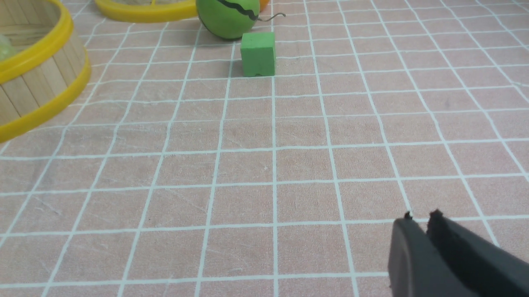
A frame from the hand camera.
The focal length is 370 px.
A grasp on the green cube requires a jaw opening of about 3.6 centimeters.
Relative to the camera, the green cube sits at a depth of 40.1 centimeters.
